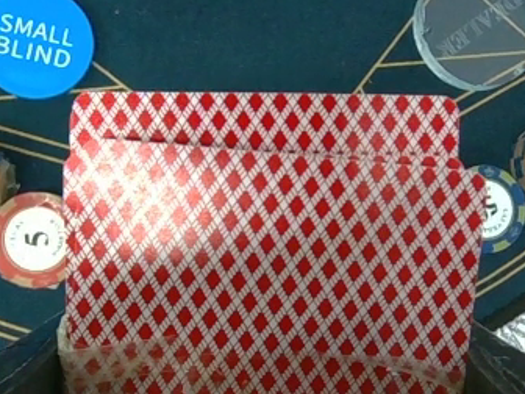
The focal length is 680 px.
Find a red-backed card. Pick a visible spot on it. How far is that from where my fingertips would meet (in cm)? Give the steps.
Where the fingertips would meet: pixel (260, 309), depth ≈ 14.9 cm
Red-backed card: pixel (371, 125), depth ≈ 11.0 cm
Ahead = object depth − fingertip depth = 11.0 − 14.9 = -3.9 cm
Right of the fingertips ≈ 1.8 cm
Down from the fingertips ≈ -3.5 cm
Total distance = √(ahead² + right² + down²) = √((-3.9)² + 1.8² + (-3.5)²) = 5.5 cm
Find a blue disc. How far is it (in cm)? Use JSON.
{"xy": [35, 30], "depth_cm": 29.6}
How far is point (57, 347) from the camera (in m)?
0.104
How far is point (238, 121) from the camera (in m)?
0.109
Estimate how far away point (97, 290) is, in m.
0.104
